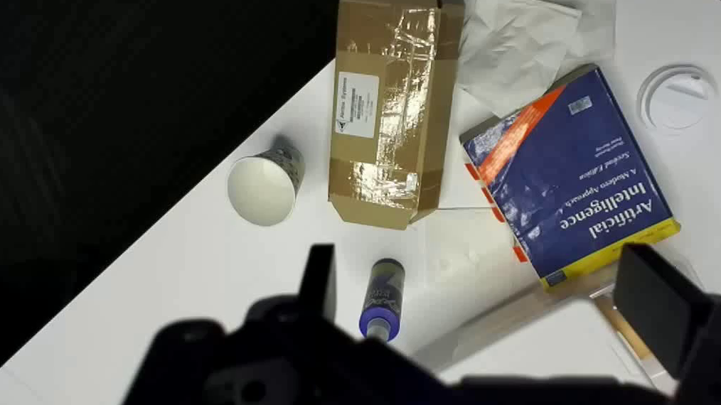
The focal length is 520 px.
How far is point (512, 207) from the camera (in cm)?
67.1
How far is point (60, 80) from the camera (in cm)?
153.2
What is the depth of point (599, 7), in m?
0.615
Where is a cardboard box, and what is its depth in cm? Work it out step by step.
Position in the image: (383, 99)
Opposite edges: (333, 92), (451, 106)
Apparent span = sqrt((451 - 333)**2 + (106 - 92)**2) = 119 px
Real span ~ 14.7 cm
Depth = focal length * real span / apparent span = 520 * 14.7 / 119 = 64.2 cm
